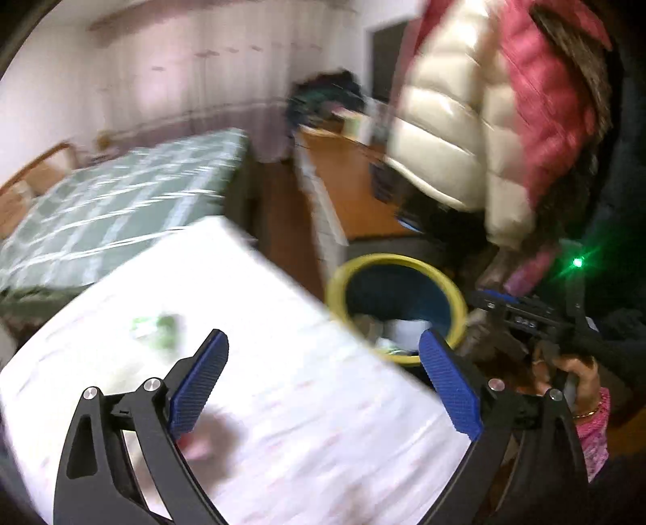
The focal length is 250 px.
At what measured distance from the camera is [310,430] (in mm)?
205

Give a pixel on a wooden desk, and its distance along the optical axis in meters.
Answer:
[343, 178], 1.049 meters

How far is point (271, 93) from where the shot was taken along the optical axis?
2.21m

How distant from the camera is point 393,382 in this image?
0.24 meters

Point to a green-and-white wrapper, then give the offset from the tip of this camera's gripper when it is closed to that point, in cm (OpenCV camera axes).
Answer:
(155,327), offset (-22.4, 4.9, 14.6)

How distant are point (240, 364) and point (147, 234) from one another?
704 mm

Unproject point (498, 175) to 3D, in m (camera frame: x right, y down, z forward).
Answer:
(0.296, -0.152, 0.315)

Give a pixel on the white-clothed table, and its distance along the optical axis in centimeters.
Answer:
(307, 404), 22.5 centimeters

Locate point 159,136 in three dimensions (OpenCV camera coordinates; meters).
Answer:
(-1.904, -1.530, 2.181)

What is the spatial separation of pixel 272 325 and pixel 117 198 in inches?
51.32

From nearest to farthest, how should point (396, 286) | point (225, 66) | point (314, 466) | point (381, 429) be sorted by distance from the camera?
1. point (314, 466)
2. point (381, 429)
3. point (396, 286)
4. point (225, 66)

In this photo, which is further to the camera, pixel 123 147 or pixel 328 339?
pixel 123 147

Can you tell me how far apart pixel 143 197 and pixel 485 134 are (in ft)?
4.21

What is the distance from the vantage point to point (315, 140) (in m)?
1.52

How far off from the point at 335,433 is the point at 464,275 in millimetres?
645

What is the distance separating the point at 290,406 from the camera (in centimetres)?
22.2

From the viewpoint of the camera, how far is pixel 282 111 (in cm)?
236.0

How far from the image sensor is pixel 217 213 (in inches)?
34.79

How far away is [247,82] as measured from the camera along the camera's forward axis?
2070 millimetres

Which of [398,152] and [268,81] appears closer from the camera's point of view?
[398,152]
